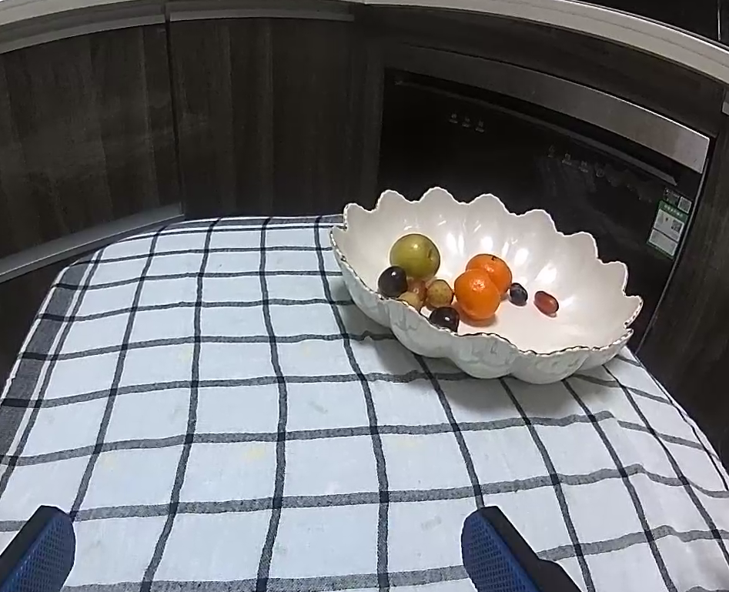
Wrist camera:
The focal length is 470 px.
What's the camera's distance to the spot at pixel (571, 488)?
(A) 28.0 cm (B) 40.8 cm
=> A
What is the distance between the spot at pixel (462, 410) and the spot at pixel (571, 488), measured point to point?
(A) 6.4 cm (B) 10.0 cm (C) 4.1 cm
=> B
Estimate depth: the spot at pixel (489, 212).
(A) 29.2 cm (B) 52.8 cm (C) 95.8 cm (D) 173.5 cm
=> B
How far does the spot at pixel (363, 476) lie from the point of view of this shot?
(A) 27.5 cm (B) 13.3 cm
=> A
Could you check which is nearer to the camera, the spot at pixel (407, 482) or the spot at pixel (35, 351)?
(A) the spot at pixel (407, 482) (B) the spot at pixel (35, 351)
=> A
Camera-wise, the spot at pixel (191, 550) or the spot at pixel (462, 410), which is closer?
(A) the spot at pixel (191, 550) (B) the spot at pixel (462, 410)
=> A
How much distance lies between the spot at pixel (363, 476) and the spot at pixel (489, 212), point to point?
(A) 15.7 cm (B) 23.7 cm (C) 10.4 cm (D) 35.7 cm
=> D
